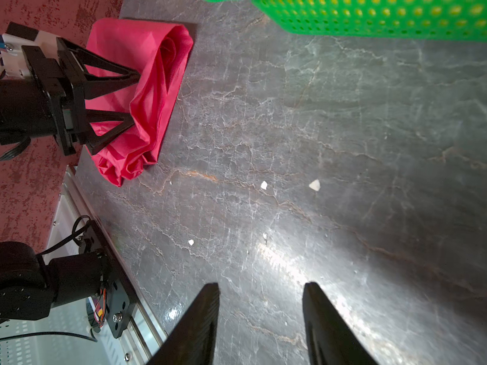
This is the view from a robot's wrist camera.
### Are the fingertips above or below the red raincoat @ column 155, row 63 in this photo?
below

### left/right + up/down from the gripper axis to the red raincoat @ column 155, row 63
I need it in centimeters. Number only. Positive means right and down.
[-13.3, -9.6]

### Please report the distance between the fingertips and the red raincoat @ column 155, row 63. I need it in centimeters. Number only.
28.4

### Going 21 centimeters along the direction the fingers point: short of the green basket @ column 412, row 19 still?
no

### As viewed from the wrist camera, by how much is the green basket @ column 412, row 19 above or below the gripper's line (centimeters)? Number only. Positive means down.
-11.3

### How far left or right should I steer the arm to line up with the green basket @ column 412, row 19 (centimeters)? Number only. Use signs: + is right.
9.0

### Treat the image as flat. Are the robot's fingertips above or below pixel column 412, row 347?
above

